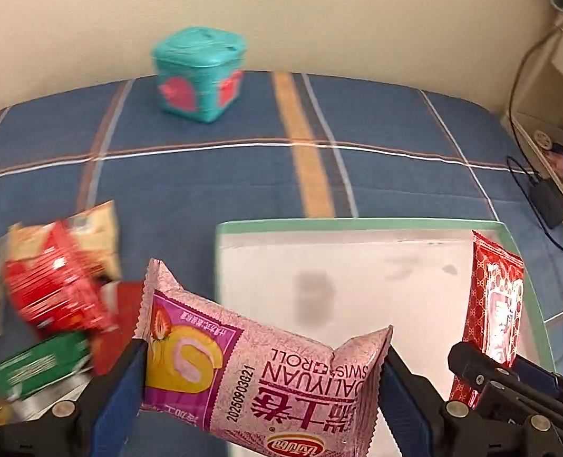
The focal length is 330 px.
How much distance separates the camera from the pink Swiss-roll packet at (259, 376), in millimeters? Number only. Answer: 89
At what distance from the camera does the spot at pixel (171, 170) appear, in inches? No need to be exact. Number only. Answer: 11
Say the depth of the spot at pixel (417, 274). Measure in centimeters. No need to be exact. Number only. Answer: 26
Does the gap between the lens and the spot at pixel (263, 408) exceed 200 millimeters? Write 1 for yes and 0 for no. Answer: 0
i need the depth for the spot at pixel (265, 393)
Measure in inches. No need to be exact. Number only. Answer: 3
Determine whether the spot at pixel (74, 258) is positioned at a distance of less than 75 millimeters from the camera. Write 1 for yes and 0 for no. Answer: 0
